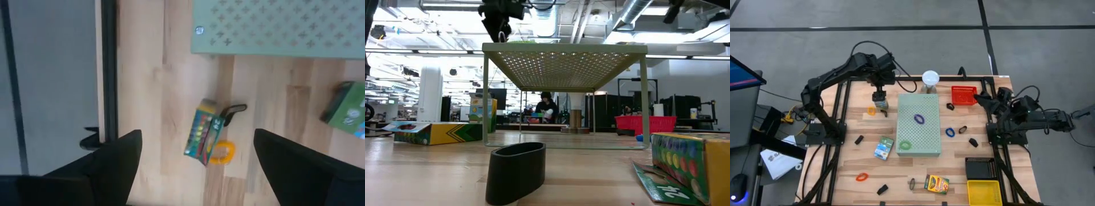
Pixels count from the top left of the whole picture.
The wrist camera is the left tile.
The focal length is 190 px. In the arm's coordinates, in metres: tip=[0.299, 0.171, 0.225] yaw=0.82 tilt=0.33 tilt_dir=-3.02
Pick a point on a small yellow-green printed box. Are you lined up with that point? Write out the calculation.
Small yellow-green printed box: at (202, 136)
Where the gripper would land: (222, 97)
Gap right in the picture ≈ -0.022 m
Gap up in the picture ≈ -0.047 m
Picture right, in the arm's axes = (cos(yaw), sin(yaw)) = (cos(0.82), sin(0.82)) = (0.682, 0.731)
Picture up, in the arm's axes = (-sin(yaw), cos(yaw)) = (-0.731, 0.682)
Move = gap right × picture right + gap up × picture up = -0.022 × (0.682, 0.731) + (-0.047) × (-0.731, 0.682) = (0.019, -0.048) m
Goal = tip + move = (0.299, 0.171) + (0.019, -0.048) = (0.318, 0.123) m
Length of the move = √(0.019² + (-0.048)²) = 0.052 m
Lined up (within 0.02 m)? 0.052 ≥ 0.02, so no
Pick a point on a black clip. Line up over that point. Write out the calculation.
Black clip: at (233, 109)
Where the gripper would land: (222, 97)
Gap right in the picture ≈ 0.020 m
Gap up in the picture ≈ -0.022 m
Picture right, in the arm's axes = (cos(yaw), sin(yaw)) = (cos(0.82), sin(0.82)) = (0.682, 0.731)
Picture up, in the arm's axes = (-sin(yaw), cos(yaw)) = (-0.731, 0.682)
Move = gap right × picture right + gap up × picture up = 0.020 × (0.682, 0.731) + (-0.022) × (-0.731, 0.682) = (0.030, 0.000) m
Goal = tip + move = (0.299, 0.171) + (0.030, 0.000) = (0.329, 0.171) m
Length of the move = √(0.030² + 0.000²) = 0.030 m
Already lined up (within 0.02 m)? 0.030 ≥ 0.02, so no
